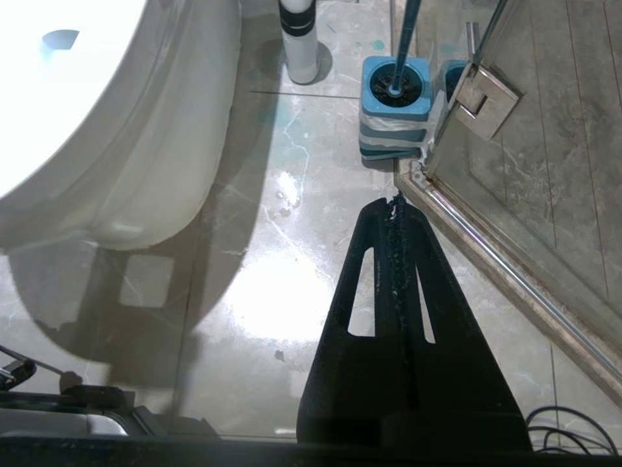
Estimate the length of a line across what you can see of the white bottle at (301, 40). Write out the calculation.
Physical span ≈ 5.5 cm
Edges: (283, 42), (317, 40)
Span in the image = sqrt((317 - 283)^2 + (42 - 40)^2) = 34 px
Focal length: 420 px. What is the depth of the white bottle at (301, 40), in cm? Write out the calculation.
Distance = focal length * physical span / span in the image = 420 * 5.5 / 34 = 67.9 cm
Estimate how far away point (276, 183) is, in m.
0.714
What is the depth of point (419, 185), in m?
0.624
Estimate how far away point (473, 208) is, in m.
0.607
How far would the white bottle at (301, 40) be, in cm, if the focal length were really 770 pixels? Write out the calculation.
Distance = focal length * physical span / span in the image = 770 * 5.5 / 34 = 124.6 cm
